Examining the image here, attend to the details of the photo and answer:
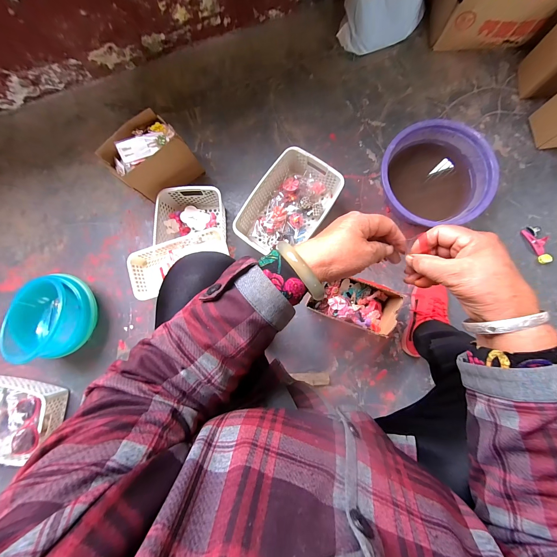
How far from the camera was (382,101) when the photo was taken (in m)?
0.823

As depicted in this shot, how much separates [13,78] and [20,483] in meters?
1.196

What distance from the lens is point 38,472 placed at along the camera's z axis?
0.162 m

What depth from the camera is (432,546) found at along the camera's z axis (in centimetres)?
17.3

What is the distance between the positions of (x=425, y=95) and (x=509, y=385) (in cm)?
94.5

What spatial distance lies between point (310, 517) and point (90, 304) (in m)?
0.808

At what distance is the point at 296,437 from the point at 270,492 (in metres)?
0.061

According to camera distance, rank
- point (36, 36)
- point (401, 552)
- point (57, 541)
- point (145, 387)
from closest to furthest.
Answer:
point (57, 541)
point (401, 552)
point (145, 387)
point (36, 36)

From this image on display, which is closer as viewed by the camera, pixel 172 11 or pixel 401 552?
pixel 401 552

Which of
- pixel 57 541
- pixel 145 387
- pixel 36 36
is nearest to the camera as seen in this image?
pixel 57 541

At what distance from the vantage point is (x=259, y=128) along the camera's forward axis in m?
0.824

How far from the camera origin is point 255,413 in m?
0.253

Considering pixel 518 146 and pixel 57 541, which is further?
pixel 518 146

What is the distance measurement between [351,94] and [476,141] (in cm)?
40.4

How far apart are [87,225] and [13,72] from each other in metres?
0.480

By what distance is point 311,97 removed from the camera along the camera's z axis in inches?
32.73

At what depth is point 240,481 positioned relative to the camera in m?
0.176

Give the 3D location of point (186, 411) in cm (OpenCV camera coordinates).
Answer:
(-8.9, 12.8, 24.3)

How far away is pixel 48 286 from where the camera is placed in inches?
27.82

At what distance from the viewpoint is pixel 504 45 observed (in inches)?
30.95

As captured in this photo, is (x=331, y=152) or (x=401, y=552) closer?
(x=401, y=552)

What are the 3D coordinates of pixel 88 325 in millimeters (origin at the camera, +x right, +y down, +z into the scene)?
(-557, 138, 740)

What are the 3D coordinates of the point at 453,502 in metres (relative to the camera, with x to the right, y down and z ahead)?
(0.155, 0.198, 0.223)
